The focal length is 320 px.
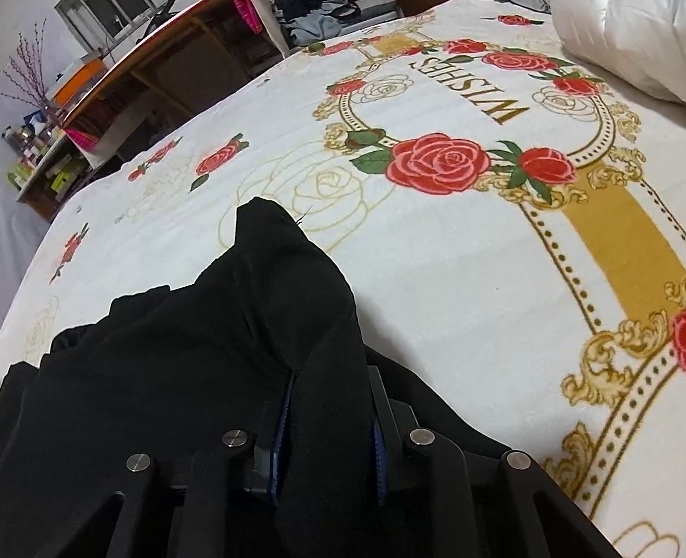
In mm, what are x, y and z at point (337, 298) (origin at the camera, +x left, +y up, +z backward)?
(3, -9, -149)

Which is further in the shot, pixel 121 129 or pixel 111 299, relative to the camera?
pixel 121 129

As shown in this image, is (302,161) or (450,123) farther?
(302,161)

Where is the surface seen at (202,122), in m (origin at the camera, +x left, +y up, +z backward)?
(0.336, 0.387, -0.664)

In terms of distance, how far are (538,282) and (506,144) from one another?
5.94 inches

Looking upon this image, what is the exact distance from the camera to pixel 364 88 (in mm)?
424

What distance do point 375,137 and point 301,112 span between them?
18.6 centimetres

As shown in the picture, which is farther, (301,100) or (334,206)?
(301,100)

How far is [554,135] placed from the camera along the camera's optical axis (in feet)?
0.783

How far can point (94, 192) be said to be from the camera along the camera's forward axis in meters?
0.773

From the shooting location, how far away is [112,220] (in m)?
0.534

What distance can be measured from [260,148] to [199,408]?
0.361 meters

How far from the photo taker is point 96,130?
2.793ft

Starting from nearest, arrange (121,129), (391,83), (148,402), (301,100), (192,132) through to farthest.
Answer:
(148,402)
(391,83)
(301,100)
(192,132)
(121,129)

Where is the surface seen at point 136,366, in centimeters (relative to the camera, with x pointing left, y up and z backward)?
(15.7, -6.5, -20.2)

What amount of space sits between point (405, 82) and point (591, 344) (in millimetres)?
408

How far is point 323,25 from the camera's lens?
93.7 cm

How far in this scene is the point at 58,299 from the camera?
455mm

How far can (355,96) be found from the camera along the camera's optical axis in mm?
416

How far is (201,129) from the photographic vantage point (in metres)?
0.627

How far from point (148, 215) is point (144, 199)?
9.4cm

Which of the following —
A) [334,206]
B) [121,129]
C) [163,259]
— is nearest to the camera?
[334,206]

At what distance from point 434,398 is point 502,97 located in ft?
1.115
